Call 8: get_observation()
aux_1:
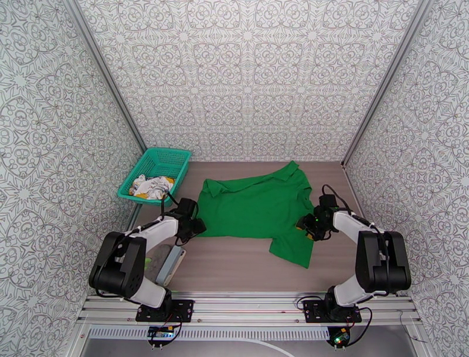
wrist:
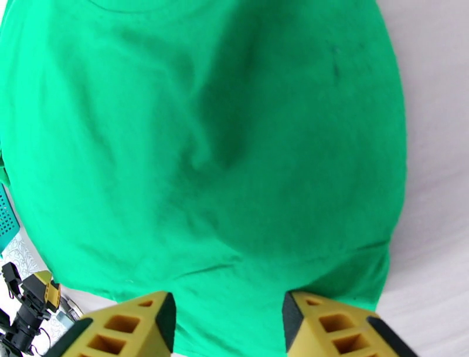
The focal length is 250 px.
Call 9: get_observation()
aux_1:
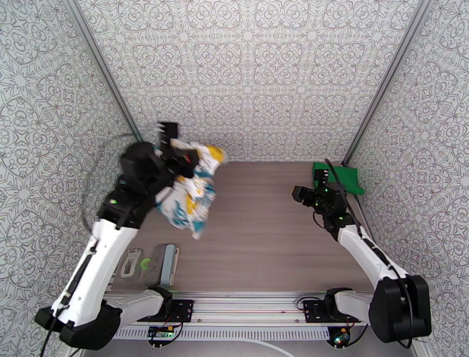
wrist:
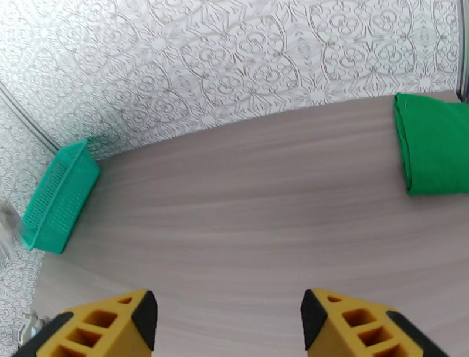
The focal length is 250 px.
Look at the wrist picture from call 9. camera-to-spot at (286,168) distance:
37.8 centimetres
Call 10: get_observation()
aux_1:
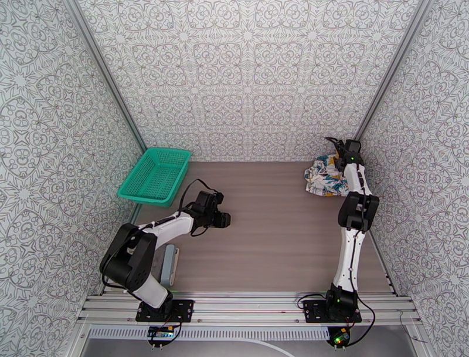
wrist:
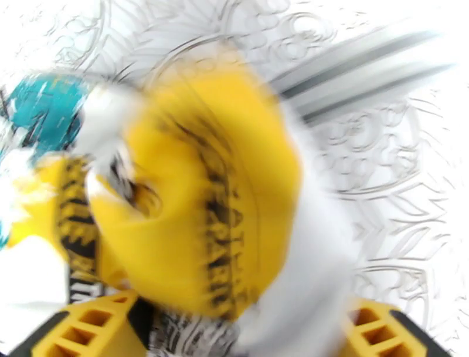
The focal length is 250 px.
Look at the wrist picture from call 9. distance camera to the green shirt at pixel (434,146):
23.8 centimetres
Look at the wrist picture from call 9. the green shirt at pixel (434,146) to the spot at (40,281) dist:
94.9 centimetres
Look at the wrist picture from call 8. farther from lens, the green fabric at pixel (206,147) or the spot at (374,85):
the green fabric at pixel (206,147)
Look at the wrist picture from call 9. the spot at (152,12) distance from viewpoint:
33.7 centimetres
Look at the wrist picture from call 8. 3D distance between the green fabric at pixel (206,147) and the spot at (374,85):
6.0 centimetres
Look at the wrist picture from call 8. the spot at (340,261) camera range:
8.1 centimetres
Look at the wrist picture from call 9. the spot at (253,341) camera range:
24.5 centimetres
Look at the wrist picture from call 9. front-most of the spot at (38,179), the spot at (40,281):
the spot at (40,281)
